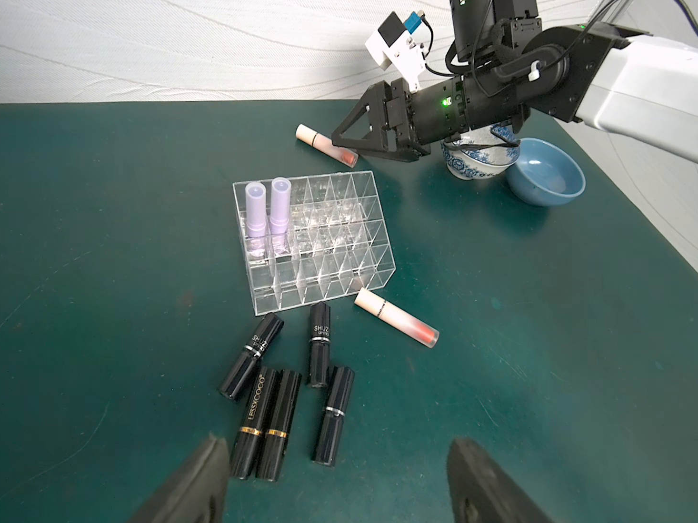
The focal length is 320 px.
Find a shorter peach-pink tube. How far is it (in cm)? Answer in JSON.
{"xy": [307, 135], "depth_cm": 43.6}
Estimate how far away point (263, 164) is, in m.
0.416
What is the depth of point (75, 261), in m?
0.303
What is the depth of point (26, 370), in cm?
25.2
